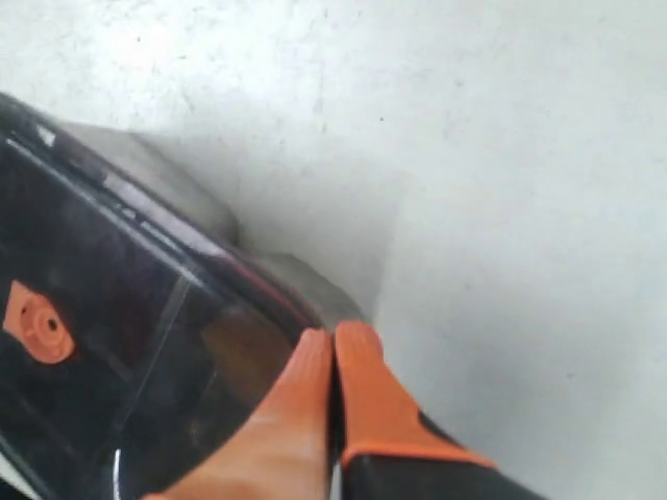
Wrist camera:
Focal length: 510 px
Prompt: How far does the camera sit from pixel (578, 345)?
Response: 19.8cm

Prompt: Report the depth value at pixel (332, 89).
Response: 22.7cm

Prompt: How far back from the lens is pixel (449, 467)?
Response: 6.5cm

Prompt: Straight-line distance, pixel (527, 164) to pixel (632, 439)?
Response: 11.0cm

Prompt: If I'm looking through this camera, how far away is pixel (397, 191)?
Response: 22.1cm

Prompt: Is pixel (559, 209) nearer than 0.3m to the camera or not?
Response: Yep

